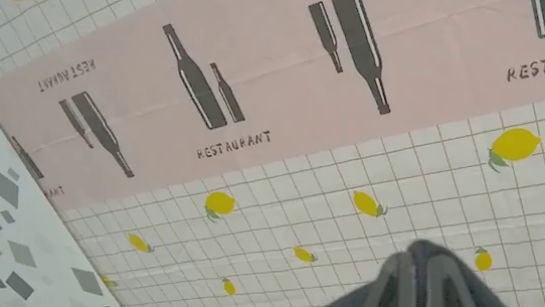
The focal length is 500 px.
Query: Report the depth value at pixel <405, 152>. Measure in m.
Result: Pixel <405, 152> appears at a camera distance of 0.79m.
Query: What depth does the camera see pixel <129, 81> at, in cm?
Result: From the viewpoint of this photo, pixel <129, 81> is 102cm away.
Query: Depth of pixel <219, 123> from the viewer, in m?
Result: The distance from the camera to pixel <219, 123> is 0.96m.
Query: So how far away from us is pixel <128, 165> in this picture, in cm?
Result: In this image, the depth of pixel <128, 165> is roughly 112cm.
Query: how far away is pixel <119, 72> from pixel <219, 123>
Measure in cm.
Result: Pixel <219, 123> and pixel <119, 72> sit about 21cm from each other.
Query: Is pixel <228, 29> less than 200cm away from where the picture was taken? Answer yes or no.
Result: Yes
